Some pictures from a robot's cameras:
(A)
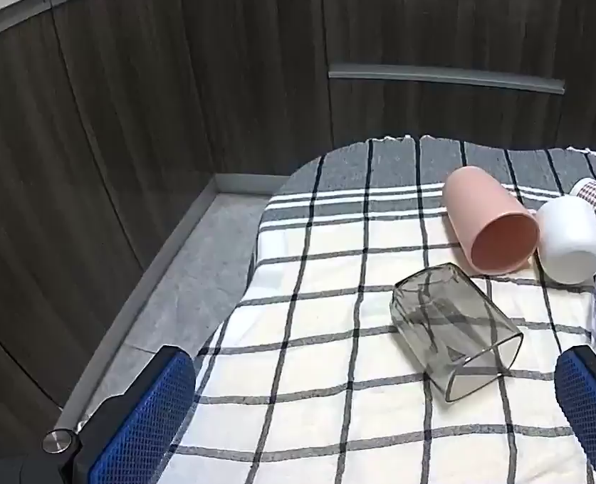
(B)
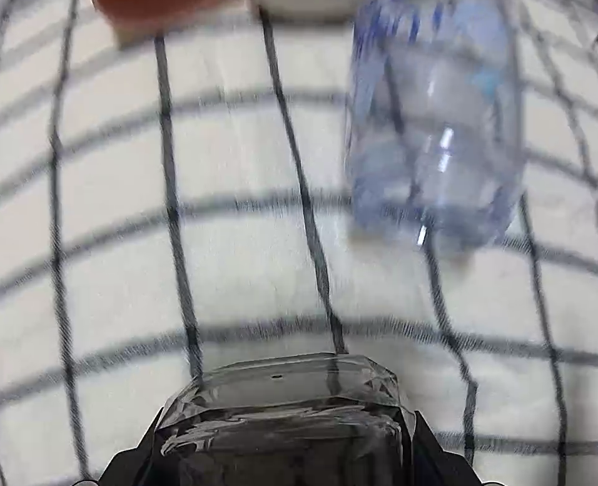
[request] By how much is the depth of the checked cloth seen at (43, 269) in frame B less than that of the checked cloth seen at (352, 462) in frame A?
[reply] 0.128 m.
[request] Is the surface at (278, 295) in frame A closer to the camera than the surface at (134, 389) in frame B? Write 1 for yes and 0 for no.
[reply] 0
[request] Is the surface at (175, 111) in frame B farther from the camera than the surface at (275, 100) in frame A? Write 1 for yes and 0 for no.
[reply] 0
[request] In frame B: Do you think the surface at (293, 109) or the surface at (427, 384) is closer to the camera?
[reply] The surface at (427, 384).
